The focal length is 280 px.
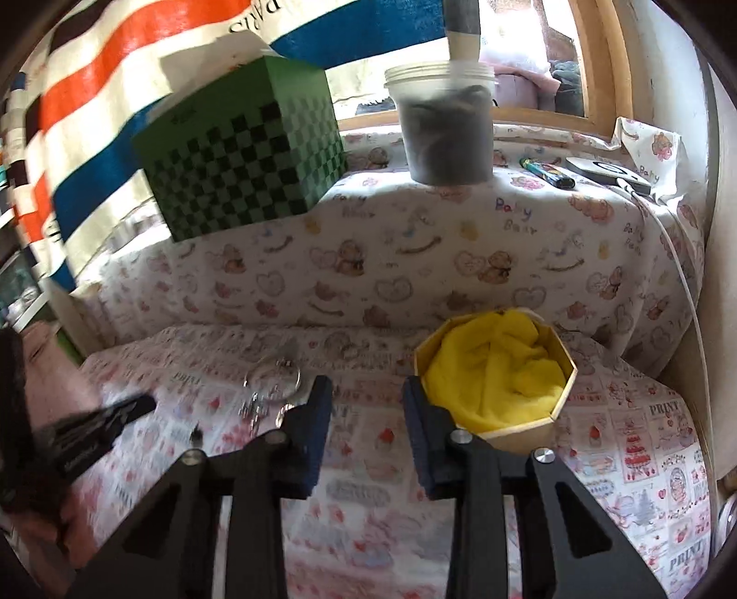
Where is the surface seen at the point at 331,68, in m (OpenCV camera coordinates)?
(-0.037, -0.257, 0.216)

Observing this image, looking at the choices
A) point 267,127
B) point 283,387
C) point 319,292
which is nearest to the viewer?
point 267,127

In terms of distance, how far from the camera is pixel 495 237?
20.5 cm

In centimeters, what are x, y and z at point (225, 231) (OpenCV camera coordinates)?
(-14.5, -8.2, 25.6)

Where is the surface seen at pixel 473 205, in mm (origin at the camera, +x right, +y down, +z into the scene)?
(81, -80, 194)

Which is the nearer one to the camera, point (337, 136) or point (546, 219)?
point (546, 219)

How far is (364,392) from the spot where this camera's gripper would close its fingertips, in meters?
0.12

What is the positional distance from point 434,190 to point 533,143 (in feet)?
0.53

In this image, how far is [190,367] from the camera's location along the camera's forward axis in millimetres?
293

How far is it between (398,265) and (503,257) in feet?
0.31

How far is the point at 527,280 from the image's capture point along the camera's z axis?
0.23m

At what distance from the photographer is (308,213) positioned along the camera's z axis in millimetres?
230

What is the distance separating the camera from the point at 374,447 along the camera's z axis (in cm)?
19.5

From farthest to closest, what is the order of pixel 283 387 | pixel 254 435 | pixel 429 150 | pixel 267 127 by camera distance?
pixel 283 387, pixel 254 435, pixel 429 150, pixel 267 127

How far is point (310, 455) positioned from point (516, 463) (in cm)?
6.3

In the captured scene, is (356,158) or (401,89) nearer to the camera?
(401,89)

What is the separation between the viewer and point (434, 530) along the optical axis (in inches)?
5.36

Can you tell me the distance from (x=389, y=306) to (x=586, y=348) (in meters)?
0.22

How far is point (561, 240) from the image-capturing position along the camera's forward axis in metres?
0.19

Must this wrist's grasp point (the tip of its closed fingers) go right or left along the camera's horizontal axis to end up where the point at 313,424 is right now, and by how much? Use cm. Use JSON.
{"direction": "left", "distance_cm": 1.9}

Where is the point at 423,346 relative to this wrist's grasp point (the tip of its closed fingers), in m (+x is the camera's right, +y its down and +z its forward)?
(0.044, -0.008, 0.092)

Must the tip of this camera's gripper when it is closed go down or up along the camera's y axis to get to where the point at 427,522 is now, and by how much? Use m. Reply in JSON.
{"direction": "down", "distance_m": 0.100}

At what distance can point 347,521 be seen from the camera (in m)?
0.15

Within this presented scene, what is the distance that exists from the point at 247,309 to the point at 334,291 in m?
0.12

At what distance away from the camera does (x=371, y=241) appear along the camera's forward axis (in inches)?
9.36

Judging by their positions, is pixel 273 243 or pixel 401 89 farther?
pixel 273 243

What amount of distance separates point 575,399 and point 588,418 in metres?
0.02
